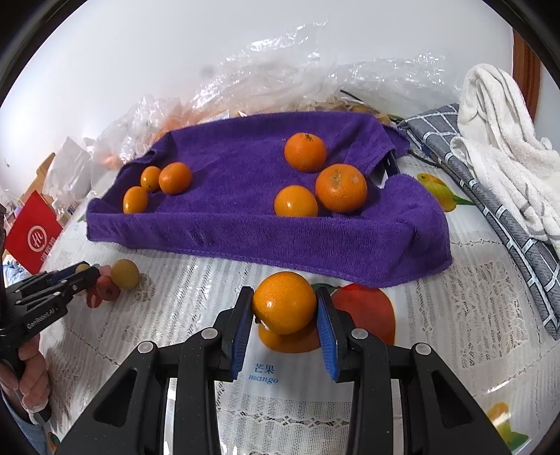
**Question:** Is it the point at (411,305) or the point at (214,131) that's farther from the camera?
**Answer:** The point at (214,131).

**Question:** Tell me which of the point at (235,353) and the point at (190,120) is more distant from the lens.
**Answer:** The point at (190,120).

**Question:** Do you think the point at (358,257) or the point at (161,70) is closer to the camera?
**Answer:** The point at (358,257).

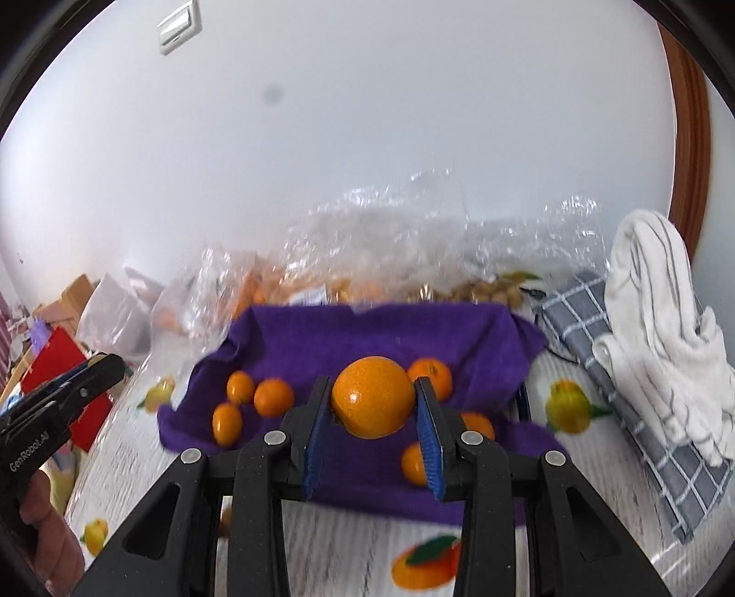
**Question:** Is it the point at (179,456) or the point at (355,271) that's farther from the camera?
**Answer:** The point at (355,271).

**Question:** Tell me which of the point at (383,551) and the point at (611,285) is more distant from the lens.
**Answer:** The point at (611,285).

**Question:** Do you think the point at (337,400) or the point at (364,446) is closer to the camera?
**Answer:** The point at (337,400).

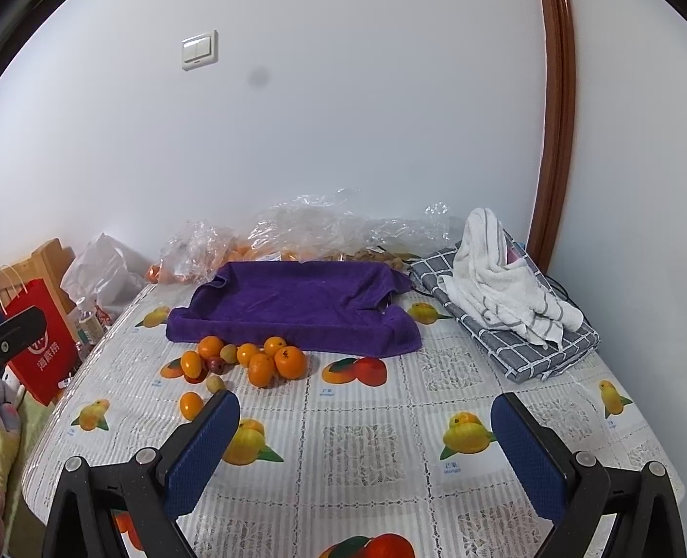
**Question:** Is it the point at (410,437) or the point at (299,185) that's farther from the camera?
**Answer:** The point at (299,185).

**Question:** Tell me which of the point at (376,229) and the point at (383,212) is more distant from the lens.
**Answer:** The point at (383,212).

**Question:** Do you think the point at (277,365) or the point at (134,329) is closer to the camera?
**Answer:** The point at (277,365).

